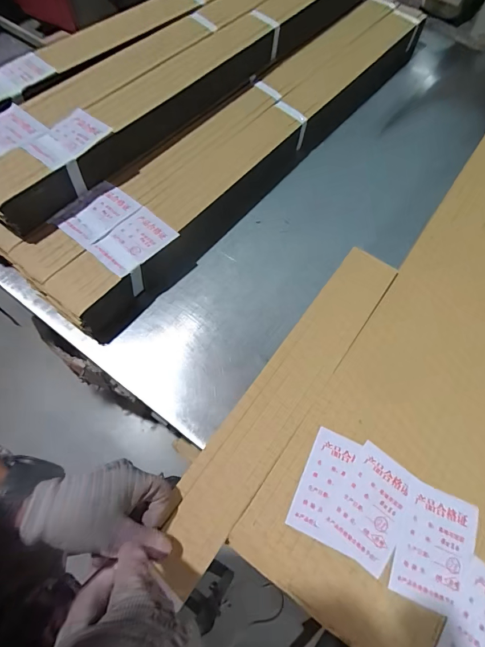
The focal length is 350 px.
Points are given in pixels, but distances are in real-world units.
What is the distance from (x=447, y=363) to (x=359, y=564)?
261 mm

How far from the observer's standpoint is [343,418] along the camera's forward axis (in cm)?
40.1

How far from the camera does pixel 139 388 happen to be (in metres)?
0.478

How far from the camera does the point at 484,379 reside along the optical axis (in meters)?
0.437

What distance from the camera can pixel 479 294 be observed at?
47.2 centimetres

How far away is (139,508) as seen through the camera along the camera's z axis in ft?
1.119

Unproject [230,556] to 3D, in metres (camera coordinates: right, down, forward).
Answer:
(-0.033, 0.696, 1.051)

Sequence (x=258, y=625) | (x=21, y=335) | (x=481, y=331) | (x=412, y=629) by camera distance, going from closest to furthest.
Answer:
1. (x=412, y=629)
2. (x=481, y=331)
3. (x=258, y=625)
4. (x=21, y=335)

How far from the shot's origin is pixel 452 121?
74.9cm

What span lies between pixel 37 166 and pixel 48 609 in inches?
20.05

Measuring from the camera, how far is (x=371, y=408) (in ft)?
1.338

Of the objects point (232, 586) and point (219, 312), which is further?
point (232, 586)

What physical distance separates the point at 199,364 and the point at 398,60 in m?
0.882

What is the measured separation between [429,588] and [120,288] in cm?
49.9

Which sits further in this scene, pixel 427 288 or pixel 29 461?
pixel 427 288

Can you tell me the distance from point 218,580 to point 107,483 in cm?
91.4

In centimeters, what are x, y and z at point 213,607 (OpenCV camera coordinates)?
(-6.5, 65.9, 81.8)

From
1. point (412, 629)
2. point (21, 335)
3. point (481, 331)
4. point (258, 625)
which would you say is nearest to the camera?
point (412, 629)

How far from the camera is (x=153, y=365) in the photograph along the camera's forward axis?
491mm

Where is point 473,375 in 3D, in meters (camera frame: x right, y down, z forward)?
(0.305, 0.069, 0.438)

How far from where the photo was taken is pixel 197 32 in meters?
0.654

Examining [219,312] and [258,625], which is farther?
[258,625]

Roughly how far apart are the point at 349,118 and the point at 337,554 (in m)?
0.782
